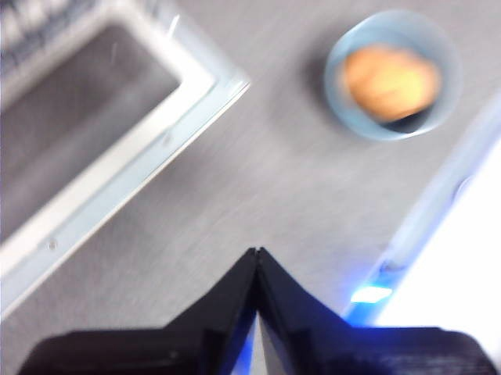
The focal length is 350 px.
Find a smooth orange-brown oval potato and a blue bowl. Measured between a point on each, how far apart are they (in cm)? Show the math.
Smooth orange-brown oval potato: pixel (392, 82), depth ~ 34.3 cm
Blue bowl: pixel (401, 29), depth ~ 40.9 cm
Offset across the image ~ 8.8 cm
Depth offset = 40.9 - 34.3 = 6.6 cm
Straight-line distance = sqrt(offset across the image**2 + depth offset**2) = sqrt(8.8**2 + 6.6**2) = 11.0 cm
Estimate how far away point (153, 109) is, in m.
0.36
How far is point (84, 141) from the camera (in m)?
0.34
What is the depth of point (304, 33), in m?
0.40
